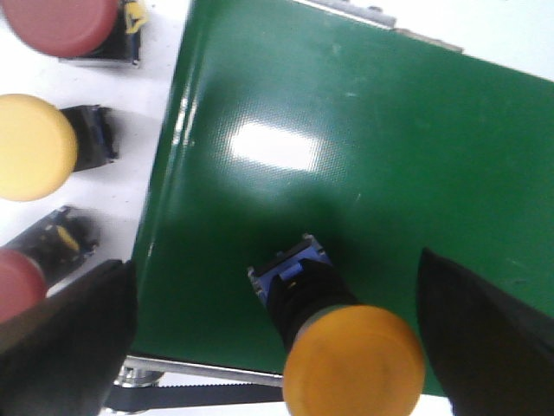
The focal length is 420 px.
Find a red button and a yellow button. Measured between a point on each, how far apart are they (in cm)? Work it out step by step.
Red button: at (61, 28), depth ~ 14.9 cm
Yellow button: at (37, 134), depth ~ 15.2 cm
Offset across the image ~ 3.8 cm
Depth offset = 15.2 - 14.9 = 0.3 cm
Distance = sqrt(offset across the image**2 + depth offset**2) = sqrt(3.8**2 + 0.3**2) = 3.8 cm
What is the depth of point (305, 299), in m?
0.12
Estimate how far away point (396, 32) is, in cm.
17.1
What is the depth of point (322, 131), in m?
0.17
